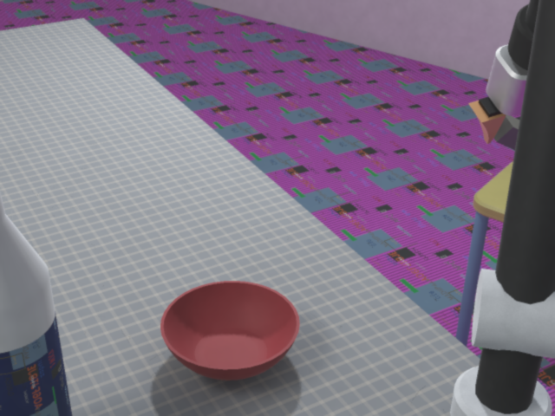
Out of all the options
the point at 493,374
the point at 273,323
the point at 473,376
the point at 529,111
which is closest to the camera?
the point at 529,111

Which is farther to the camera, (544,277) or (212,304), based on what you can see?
(212,304)

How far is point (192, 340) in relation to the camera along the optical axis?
798 mm

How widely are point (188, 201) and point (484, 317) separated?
0.50 meters

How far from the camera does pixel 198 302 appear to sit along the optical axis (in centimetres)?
81.7

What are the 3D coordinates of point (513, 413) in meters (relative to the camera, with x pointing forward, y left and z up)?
(0.682, -0.198, -0.173)

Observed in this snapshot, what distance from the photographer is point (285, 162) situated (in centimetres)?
276.9

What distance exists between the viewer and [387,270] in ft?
7.32

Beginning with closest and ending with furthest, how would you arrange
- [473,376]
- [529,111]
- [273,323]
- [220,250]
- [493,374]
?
[529,111] < [493,374] < [473,376] < [273,323] < [220,250]

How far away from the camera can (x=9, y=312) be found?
1.822 feet

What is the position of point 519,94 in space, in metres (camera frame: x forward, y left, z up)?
(0.804, -0.240, 0.112)

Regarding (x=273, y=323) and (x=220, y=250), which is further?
(x=220, y=250)

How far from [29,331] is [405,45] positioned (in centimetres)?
324.0

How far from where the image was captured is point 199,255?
93.9 cm

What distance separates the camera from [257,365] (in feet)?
2.36

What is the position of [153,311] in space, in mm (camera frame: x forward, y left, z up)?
(849, 130, -108)

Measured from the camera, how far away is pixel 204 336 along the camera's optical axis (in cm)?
80.9

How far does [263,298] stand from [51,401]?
0.26 metres

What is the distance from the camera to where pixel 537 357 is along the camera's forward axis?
2.148 feet

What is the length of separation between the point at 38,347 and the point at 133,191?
1.616 ft

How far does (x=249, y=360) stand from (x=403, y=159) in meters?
2.09

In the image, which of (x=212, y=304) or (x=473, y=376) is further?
(x=212, y=304)

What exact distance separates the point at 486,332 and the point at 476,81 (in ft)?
9.62
